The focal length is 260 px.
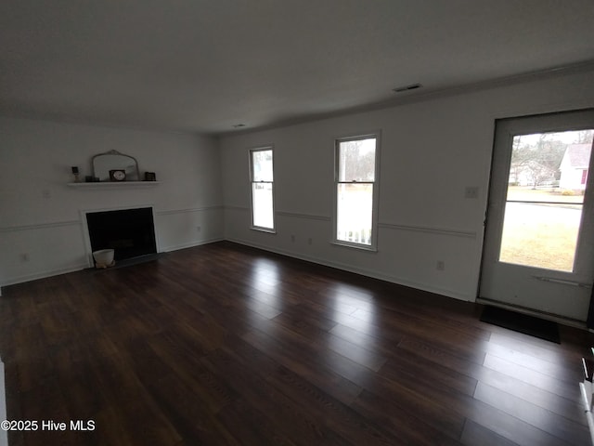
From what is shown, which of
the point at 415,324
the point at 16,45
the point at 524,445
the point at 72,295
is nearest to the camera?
the point at 524,445

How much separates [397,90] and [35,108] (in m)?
4.52

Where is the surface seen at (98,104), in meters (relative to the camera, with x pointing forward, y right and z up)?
(3.27, -2.48, 1.48)

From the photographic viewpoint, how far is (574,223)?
2.52m

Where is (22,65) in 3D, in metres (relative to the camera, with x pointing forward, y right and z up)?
(2.14, -2.24, 1.29)

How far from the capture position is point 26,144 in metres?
3.85

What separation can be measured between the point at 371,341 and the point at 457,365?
0.67 m

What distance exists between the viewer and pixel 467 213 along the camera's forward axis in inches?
119

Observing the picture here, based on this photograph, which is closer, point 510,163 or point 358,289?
point 510,163

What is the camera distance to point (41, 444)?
4.89ft

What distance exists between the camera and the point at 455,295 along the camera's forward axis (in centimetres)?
320

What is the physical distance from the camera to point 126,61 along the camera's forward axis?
2113 millimetres

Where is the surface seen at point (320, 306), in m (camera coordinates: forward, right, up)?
(3.05, 0.28, -0.97)

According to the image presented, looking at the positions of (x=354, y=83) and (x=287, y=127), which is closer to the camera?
(x=354, y=83)

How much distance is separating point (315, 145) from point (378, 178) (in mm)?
1247

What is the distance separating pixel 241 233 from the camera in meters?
6.09

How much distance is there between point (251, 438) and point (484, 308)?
2787mm

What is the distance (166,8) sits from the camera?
146 centimetres

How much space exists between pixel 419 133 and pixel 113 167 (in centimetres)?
499

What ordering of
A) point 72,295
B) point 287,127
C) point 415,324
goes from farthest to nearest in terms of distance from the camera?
point 287,127 → point 72,295 → point 415,324

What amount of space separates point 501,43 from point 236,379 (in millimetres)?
3134

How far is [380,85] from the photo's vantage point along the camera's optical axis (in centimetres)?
275
